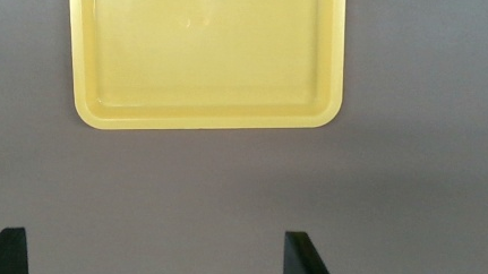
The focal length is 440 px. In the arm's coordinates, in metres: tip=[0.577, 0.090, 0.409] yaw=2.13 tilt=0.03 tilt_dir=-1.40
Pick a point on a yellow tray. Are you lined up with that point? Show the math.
Yellow tray: pixel (206, 11)
Going straight down, the gripper lands at: (186, 94)
Gap right in the image ≈ 0.027 m
Gap up in the image ≈ 0.106 m
Image right, in the arm's axes = (cos(yaw), sin(yaw)) = (cos(2.13), sin(2.13)) = (-0.531, 0.848)
Image up, in the arm's axes = (-sin(yaw), cos(yaw)) = (-0.848, -0.531)
Move = gap right × image right + gap up × image up = 0.027 × (-0.531, 0.848) + 0.106 × (-0.848, -0.531) = (-0.104, -0.033) m
Target = tip + move = (0.577, 0.090) + (-0.104, -0.033) = (0.473, 0.057) m
Distance to move = √((-0.104)² + (-0.033)²) = 0.109 m
Lined up (within 0.02 m)? 0.109 ≥ 0.02, so no
